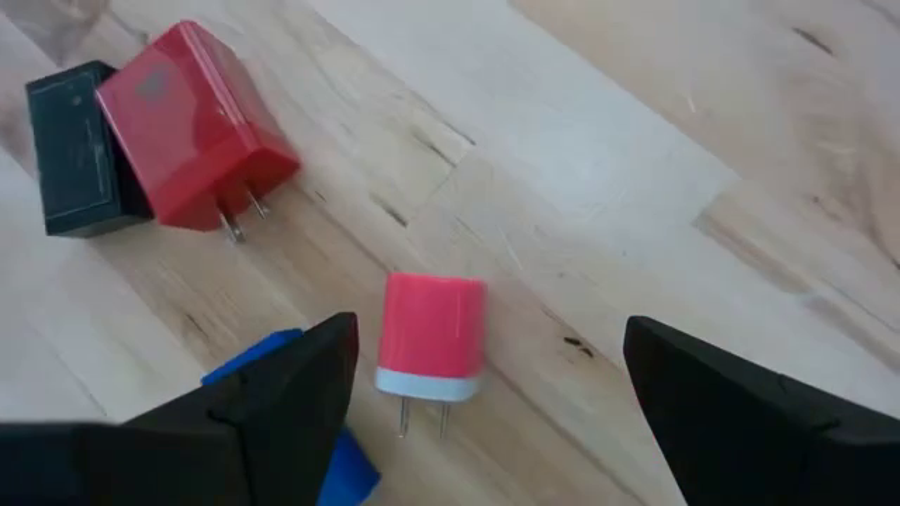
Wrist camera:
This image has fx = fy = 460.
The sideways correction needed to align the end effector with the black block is 15.2 cm left.
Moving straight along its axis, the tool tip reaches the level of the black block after 8.0 cm.
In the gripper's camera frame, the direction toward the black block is up.
